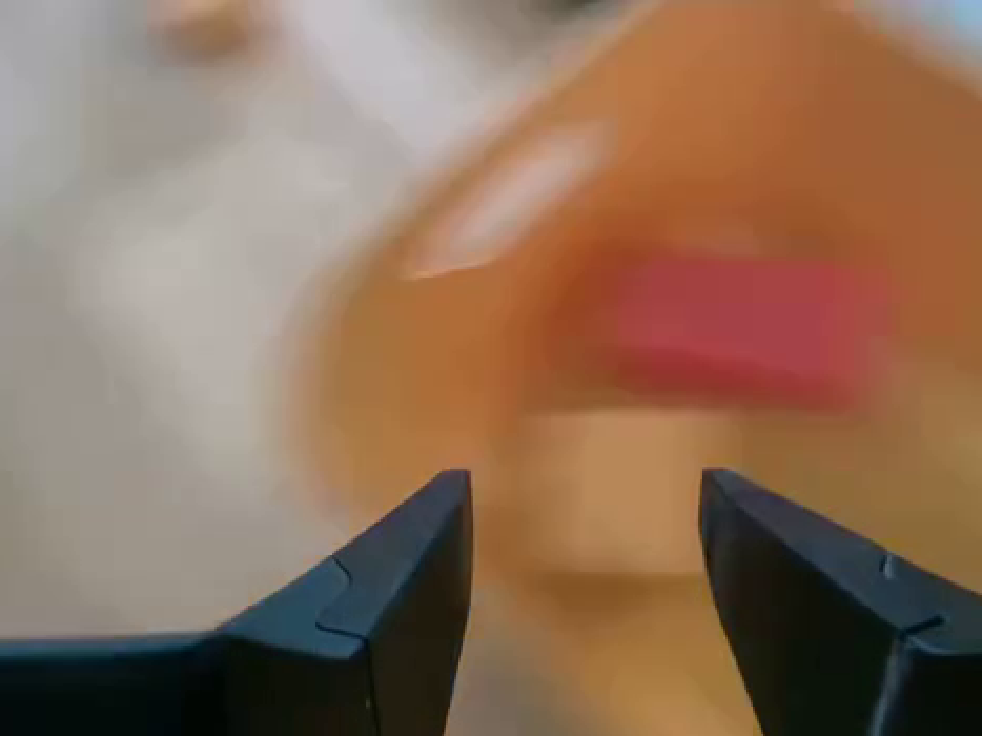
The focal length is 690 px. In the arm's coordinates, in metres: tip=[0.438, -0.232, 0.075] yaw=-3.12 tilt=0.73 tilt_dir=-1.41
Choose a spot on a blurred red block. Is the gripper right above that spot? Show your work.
Blurred red block: at (749, 326)
Spot straight below the gripper: (607, 551)
Error right in the picture: about 0.036 m
Error up in the picture: about 0.047 m
Picture right, in the arm's axes = (cos(yaw), sin(yaw)) = (cos(-3.12), sin(-3.12)) = (-1.000, -0.022)
Picture up, in the arm's axes = (-sin(yaw), cos(yaw)) = (0.022, -1.000)
Move = error right * picture right + error up * picture up = 0.036 * (-1.000, -0.022) + 0.047 * (0.022, -1.000) = (-0.035, -0.048) m
New position = tip + move = (0.438, -0.232) + (-0.035, -0.048) = (0.403, -0.280) m
Distance to move = sqrt((-0.035)^2 + (-0.048)^2) = 0.059 m
Lined up (within 0.02 m)? 0.059 >= 0.02, so no
